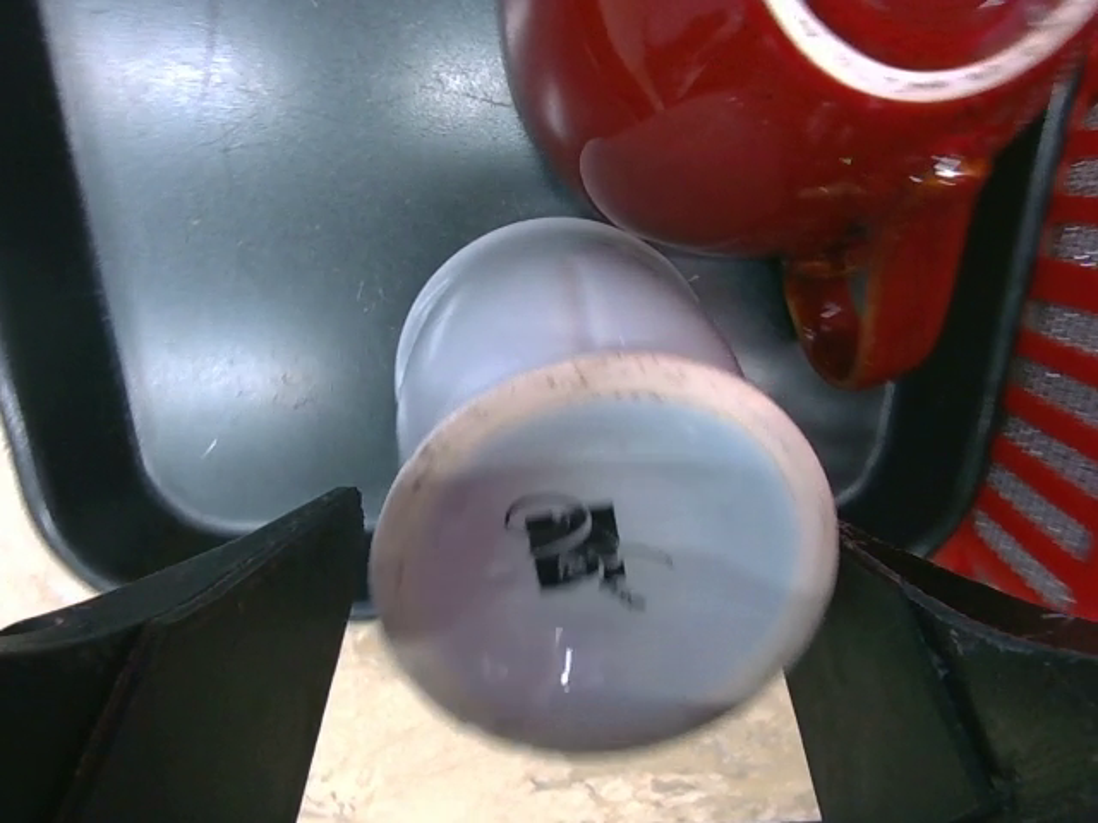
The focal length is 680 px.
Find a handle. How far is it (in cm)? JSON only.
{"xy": [863, 338], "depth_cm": 13.7}
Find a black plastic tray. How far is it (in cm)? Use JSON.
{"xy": [242, 179], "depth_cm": 16.0}
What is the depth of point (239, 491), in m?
0.185
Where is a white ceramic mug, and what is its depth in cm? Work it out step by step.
Location: (604, 556)
Edges: (388, 640), (738, 372)
Size in pixels = sqrt((738 - 388)^2 + (640 - 372)^2) = 441 px
Real size: about 6.1 cm
Depth = focal length * real size / size in pixels = 680 * 6.1 / 441 = 9.4 cm
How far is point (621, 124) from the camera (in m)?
0.123
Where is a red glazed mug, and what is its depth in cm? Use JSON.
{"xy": [826, 136], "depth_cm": 9.7}
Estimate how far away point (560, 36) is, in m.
0.130
